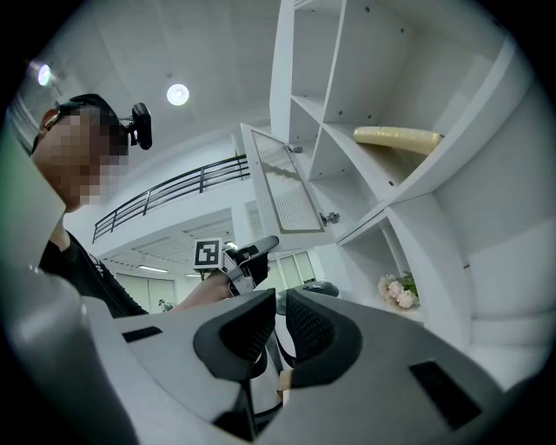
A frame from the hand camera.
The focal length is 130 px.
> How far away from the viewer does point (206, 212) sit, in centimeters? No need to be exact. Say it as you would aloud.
one hundred ninety-five centimetres
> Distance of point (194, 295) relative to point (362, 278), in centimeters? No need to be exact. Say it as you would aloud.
fifty-four centimetres
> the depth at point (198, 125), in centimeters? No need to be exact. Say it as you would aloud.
two hundred eighty-six centimetres
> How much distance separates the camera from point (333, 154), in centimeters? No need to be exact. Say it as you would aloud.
forty-nine centimetres
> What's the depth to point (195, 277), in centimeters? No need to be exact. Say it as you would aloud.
five hundred eighty-five centimetres
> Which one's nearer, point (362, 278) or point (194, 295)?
point (194, 295)
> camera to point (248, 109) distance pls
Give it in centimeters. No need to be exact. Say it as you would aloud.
two hundred ninety-six centimetres
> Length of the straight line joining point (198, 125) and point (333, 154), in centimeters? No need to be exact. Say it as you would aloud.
four hundred thirty centimetres
